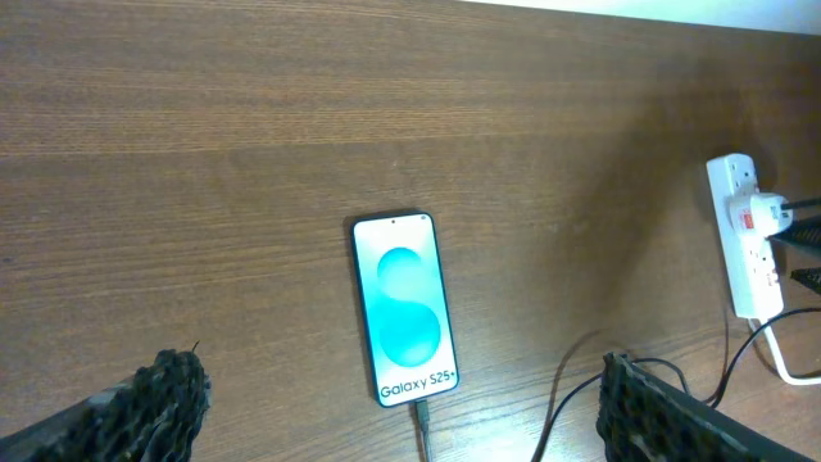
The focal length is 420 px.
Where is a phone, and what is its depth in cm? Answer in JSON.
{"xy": [403, 297], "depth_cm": 36.1}
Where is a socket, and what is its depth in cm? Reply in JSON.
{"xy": [731, 168], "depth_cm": 52.1}
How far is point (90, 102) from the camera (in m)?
0.304
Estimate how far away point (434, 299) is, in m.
0.370
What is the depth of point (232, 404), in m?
0.312
